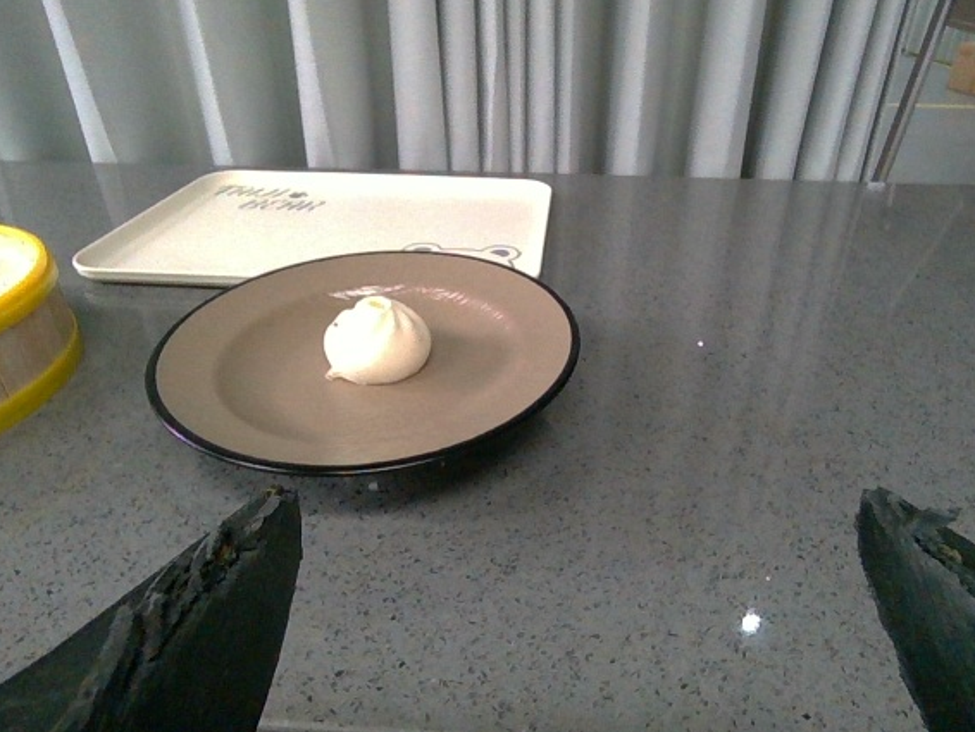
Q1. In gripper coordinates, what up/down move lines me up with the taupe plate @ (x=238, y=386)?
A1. down by 0.126 metres

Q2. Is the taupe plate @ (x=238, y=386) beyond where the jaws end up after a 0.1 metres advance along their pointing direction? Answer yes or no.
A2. yes

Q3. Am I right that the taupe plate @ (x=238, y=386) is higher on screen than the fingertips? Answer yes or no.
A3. yes

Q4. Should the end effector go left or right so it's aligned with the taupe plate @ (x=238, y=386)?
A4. left

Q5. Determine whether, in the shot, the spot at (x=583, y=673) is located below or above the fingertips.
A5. below

